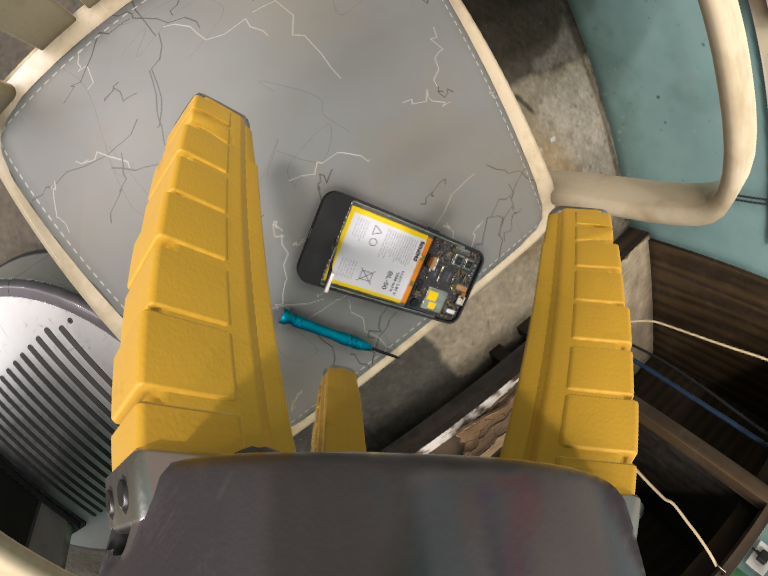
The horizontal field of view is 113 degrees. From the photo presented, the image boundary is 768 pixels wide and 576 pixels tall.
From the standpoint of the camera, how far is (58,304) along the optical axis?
14.69 inches

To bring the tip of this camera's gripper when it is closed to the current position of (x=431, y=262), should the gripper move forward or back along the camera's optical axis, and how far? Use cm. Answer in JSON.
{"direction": "forward", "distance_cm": 19.9}

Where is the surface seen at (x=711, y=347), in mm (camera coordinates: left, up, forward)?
(-1092, -198, 959)

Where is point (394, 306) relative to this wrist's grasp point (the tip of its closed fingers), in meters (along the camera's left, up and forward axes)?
(-0.011, -0.028, 0.204)

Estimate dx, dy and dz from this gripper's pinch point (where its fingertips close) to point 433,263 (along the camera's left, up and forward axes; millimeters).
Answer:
(-44, 10, 196)

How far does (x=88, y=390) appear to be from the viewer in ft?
1.372

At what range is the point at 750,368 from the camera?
815mm

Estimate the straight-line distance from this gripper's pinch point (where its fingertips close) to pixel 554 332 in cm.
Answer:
7.1

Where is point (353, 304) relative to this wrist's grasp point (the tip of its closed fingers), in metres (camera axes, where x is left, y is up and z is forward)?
(0.025, -0.026, 0.197)

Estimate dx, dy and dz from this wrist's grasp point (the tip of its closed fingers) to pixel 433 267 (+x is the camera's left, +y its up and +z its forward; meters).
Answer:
(-0.044, 0.006, 0.195)

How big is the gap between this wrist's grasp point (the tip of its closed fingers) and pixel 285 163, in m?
0.175

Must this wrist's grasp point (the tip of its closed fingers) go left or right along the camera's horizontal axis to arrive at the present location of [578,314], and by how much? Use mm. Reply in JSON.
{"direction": "right", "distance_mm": 46}

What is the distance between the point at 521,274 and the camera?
0.965m

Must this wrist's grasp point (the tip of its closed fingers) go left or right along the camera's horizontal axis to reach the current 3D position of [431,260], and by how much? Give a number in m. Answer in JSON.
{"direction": "right", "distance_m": 0.043}

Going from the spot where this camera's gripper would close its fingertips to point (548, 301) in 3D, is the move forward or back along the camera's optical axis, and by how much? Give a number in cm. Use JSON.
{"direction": "back", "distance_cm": 4.7}

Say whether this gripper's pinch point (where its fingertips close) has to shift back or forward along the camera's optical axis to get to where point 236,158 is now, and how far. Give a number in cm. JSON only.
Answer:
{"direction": "back", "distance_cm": 5.0}

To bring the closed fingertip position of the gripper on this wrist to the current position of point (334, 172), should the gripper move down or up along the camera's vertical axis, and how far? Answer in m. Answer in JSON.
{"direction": "up", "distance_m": 0.078}
